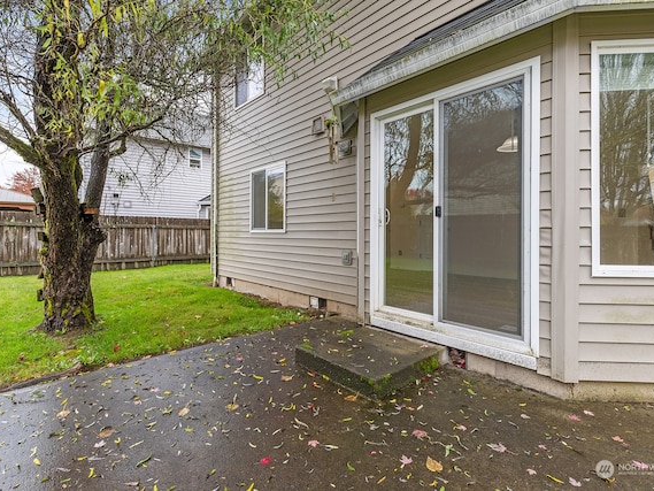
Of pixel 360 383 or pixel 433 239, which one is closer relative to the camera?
pixel 360 383

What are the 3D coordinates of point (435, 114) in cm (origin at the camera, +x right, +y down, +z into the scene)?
(98, -119, 321)

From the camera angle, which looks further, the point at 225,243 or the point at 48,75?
the point at 225,243

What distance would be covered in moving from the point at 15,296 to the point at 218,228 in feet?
12.4

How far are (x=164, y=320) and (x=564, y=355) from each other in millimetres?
4400

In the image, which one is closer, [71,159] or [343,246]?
[71,159]

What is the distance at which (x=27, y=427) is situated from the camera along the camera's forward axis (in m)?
2.15

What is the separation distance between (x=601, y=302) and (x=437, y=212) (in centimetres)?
134

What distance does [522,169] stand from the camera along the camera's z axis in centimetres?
267

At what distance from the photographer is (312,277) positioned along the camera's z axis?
207 inches

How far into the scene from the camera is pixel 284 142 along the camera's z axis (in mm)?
5874

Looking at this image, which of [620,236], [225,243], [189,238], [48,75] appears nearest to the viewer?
[620,236]

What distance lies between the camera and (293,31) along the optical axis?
341 centimetres

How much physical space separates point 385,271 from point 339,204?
1411mm

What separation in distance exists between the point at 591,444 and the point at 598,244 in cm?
127

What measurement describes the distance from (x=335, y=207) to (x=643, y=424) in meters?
3.62

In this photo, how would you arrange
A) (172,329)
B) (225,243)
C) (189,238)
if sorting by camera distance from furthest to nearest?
(189,238), (225,243), (172,329)

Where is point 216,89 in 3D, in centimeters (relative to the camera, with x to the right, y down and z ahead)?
(-124, -175, 388)

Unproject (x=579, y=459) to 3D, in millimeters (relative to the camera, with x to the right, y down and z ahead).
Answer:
(1308, 1107, 1843)

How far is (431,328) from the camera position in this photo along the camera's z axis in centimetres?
320

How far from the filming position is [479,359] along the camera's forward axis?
9.49ft

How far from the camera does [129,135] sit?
3.48 m

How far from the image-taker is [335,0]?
16.5 ft
